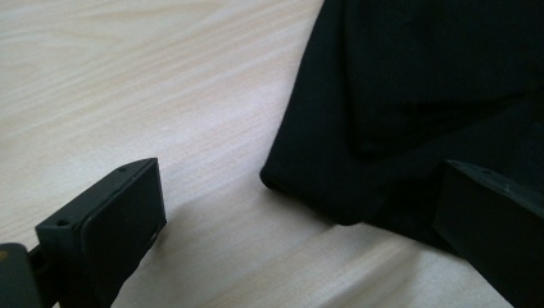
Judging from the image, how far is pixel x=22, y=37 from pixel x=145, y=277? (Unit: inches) 5.5
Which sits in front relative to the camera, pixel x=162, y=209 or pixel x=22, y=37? pixel x=162, y=209
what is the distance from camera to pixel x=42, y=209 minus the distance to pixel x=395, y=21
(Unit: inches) -1.4
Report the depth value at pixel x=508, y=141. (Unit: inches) 4.1
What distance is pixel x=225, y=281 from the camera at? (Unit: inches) 3.9
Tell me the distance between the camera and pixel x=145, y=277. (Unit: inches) 3.9
